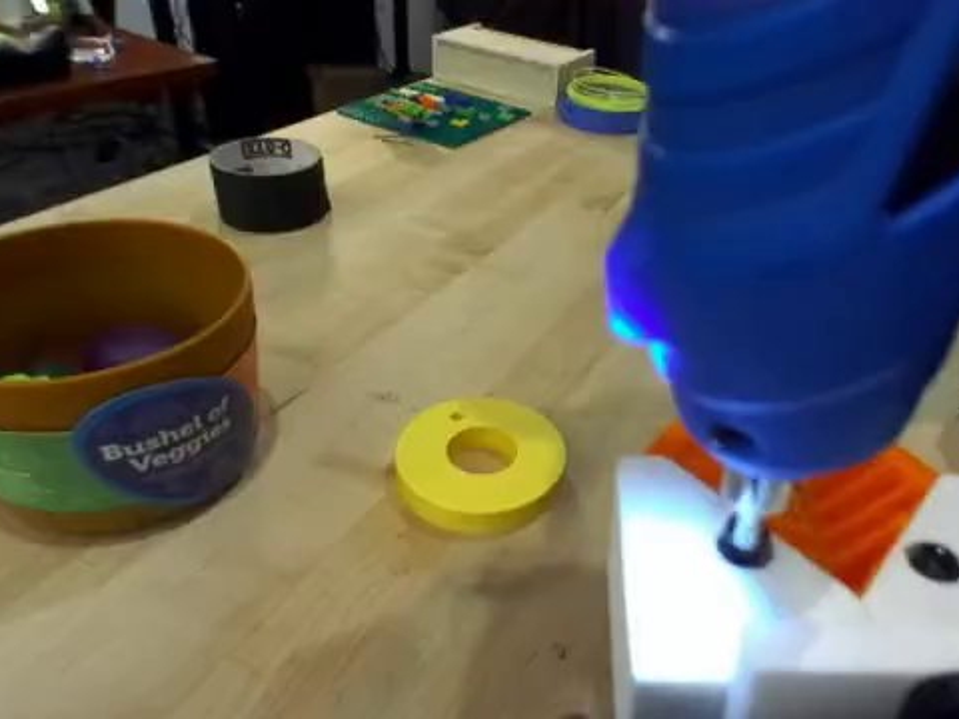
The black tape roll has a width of 8.2 centimetres.
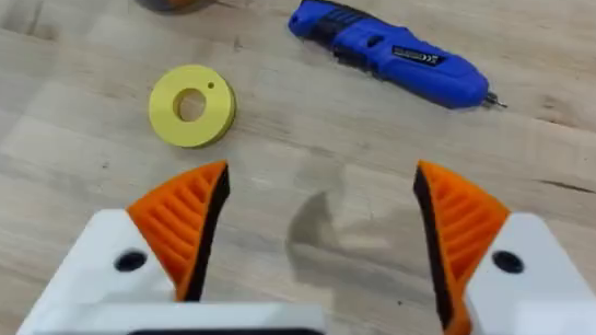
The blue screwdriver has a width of 5.1 centimetres.
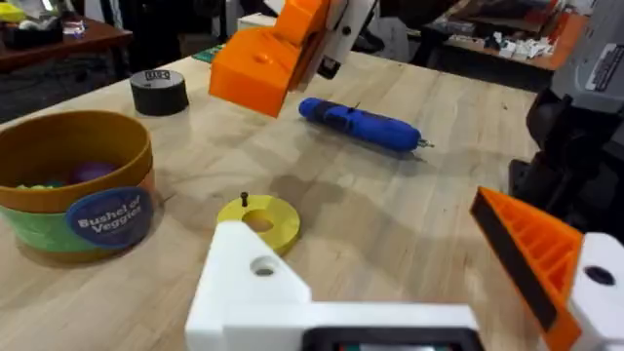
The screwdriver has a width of 4.3 centimetres.
